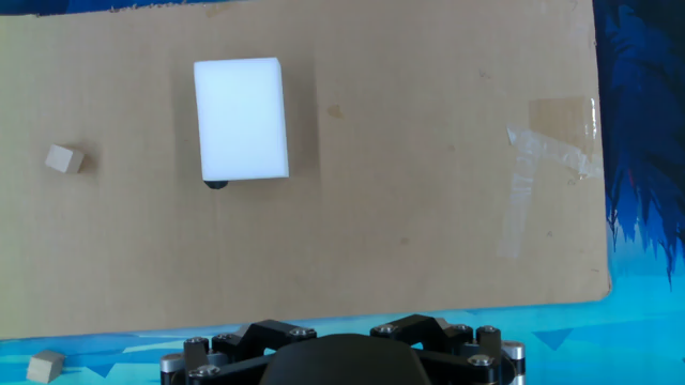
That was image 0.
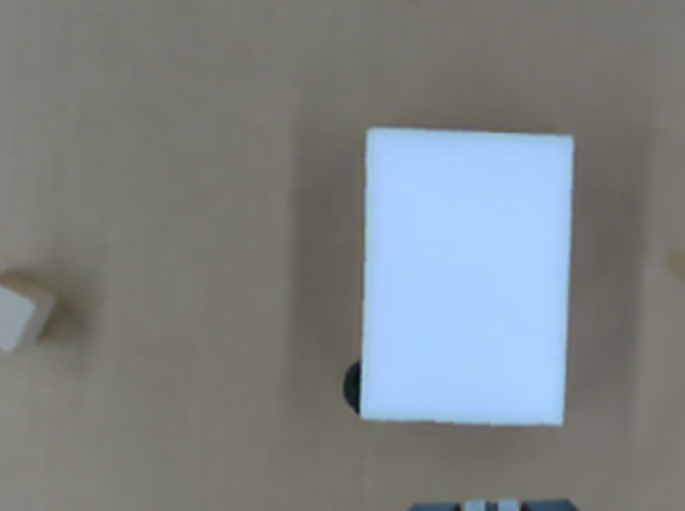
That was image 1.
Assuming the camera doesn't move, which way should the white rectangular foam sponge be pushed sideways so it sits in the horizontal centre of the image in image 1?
left
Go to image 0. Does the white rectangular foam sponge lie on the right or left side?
left
